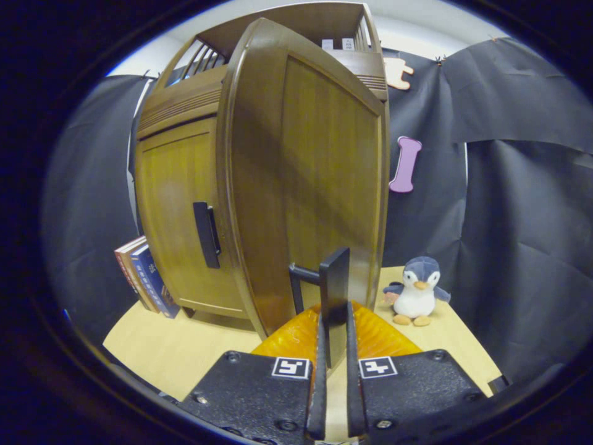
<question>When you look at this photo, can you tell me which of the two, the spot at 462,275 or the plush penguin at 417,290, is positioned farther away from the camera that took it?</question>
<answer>the spot at 462,275</answer>
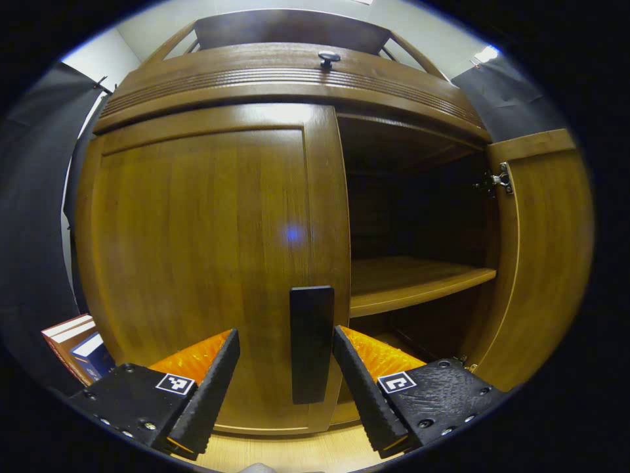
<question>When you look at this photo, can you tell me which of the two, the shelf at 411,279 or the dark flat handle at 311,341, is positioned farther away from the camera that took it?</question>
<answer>the shelf</answer>
